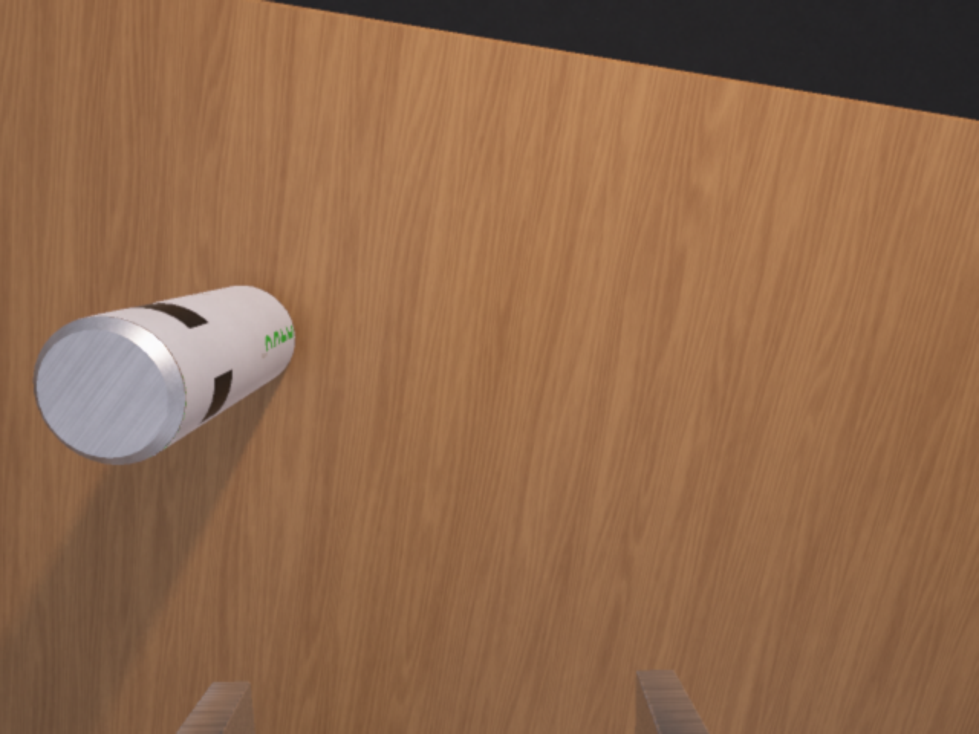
The along-axis distance from the fingertips to the can at x=158, y=370 works out to 10.2 centimetres.
To be in line with the can at x=158, y=370, the fingertips should slide 10.2 centimetres to the left.
The hand-frame displacement from the fingertips to the spot at pixel x=227, y=393 is 9.6 centimetres to the left, 3.5 centimetres up and 14.6 centimetres forward.
Distance from the claw tips to the spot at pixel x=201, y=236 is estimated at 29.1 centimetres.
To line the gripper up with the spot at pixel x=588, y=451, it needs to move 6.5 centimetres to the right.
Projected onto the approach axis, the distance from the fingertips to the spot at pixel x=588, y=451 comes to 23.3 centimetres.
